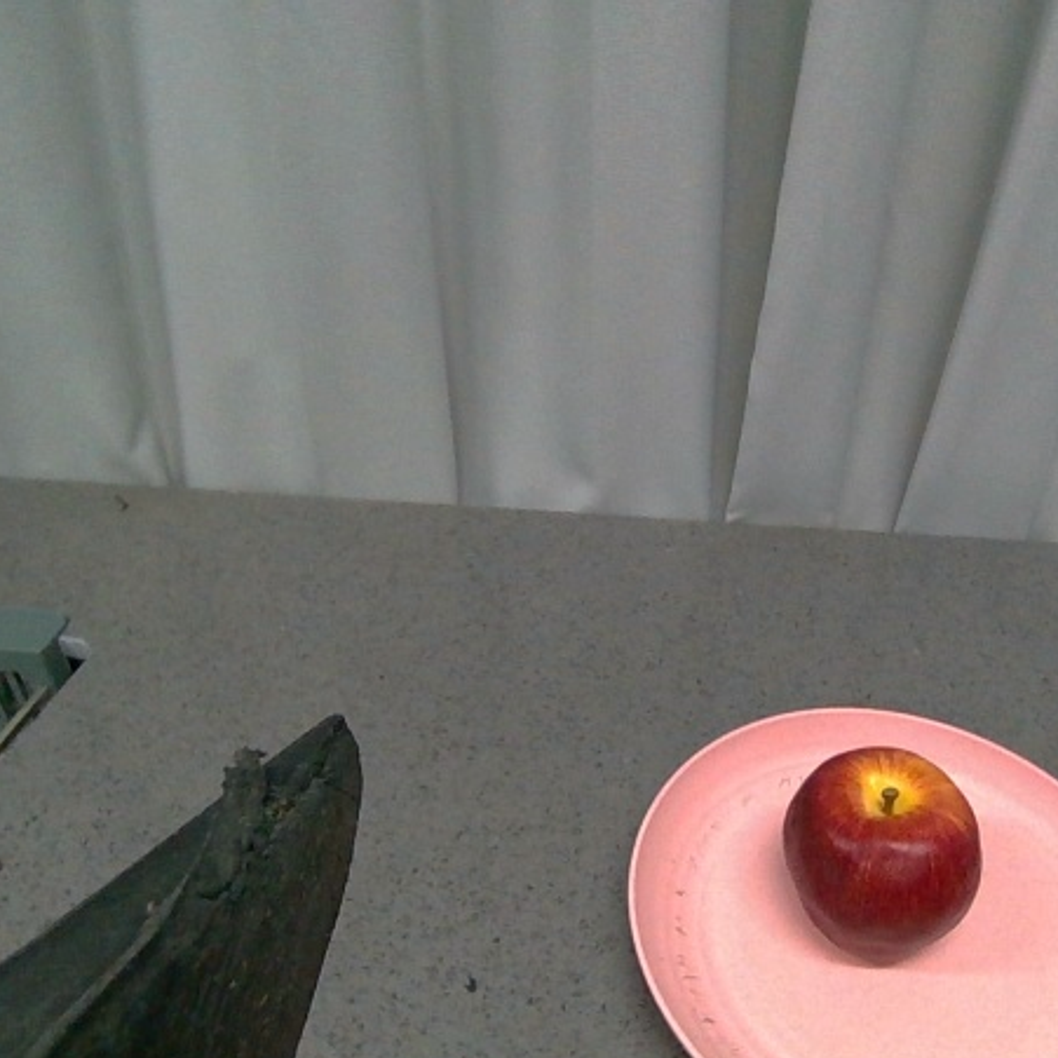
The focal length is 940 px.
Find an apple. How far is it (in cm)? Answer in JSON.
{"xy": [880, 831], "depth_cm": 35.8}
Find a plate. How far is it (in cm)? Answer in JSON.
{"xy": [1042, 1014], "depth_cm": 37.3}
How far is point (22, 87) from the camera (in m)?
0.559
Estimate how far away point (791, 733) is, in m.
0.476
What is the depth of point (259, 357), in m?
0.645
